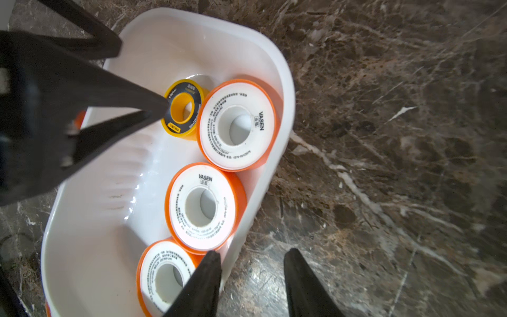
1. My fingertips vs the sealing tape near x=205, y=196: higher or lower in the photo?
lower
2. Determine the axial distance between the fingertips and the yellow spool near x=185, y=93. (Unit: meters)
0.12 m
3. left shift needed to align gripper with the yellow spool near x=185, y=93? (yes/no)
yes
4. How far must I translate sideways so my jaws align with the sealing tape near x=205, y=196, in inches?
left: 2 in
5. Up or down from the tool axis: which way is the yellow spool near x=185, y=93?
up
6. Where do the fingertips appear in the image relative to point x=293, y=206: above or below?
below
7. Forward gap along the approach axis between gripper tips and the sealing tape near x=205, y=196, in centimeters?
7 cm
